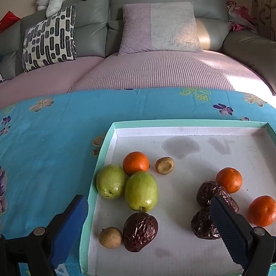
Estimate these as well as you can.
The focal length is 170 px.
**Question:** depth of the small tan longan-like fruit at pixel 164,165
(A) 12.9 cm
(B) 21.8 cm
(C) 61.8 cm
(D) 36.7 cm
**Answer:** (B)

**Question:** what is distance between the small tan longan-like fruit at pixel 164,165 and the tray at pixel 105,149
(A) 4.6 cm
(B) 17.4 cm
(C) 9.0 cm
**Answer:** (C)

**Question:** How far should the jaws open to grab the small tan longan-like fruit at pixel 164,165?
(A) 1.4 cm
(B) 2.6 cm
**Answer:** (B)

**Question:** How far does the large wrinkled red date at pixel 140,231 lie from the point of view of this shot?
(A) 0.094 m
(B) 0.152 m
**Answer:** (B)

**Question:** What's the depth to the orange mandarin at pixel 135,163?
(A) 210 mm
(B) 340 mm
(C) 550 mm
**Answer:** (A)

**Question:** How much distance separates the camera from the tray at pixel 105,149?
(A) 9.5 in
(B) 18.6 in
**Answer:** (A)

